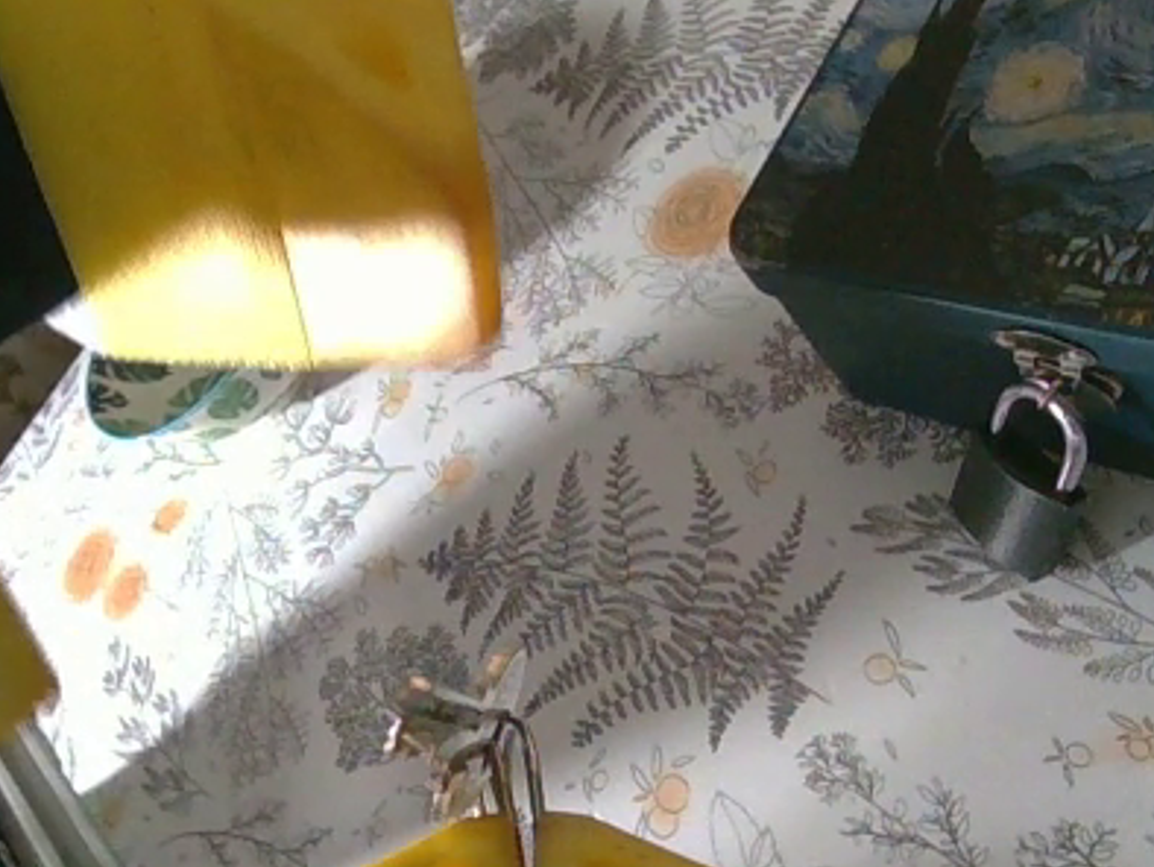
### How wide does the tiny silver padlock measure, in millimeters?
28 millimetres

### In this picture, how far from the camera is the tiny silver padlock, in millimeters?
271 millimetres

